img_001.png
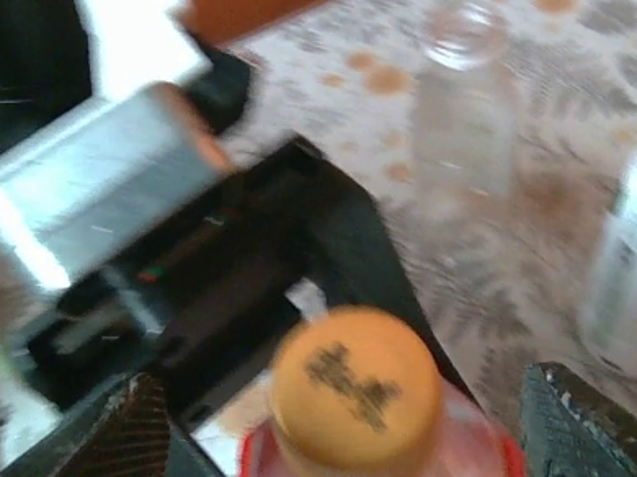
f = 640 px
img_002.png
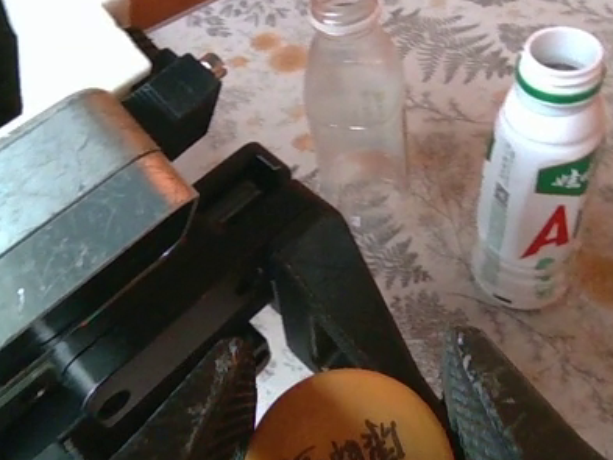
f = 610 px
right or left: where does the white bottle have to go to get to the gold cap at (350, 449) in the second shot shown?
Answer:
Left
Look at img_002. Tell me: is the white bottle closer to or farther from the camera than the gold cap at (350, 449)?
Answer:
Farther
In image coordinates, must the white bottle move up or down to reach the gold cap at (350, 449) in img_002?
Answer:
Down
